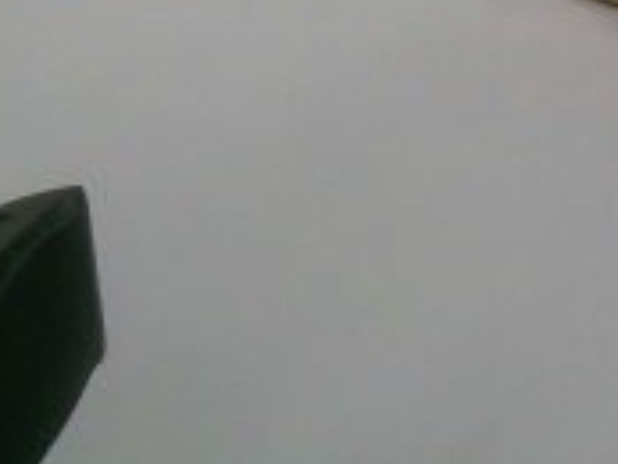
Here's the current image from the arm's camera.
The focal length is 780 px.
The estimated depth of the surface at <409, 23> from the camera is 40.9 cm.
The photo places the surface at <426, 230> at a depth of 27.5 cm.
Comparing how far the surface at <201, 426> and the surface at <223, 187> are from the camera, the farther is the surface at <223, 187>.
The surface at <116, 155> appears at a camera distance of 30.9 cm.
In this image, the depth of the surface at <384, 105> is roughly 34.0 cm.
The scene depth at the surface at <501, 383> is 22.2 cm.
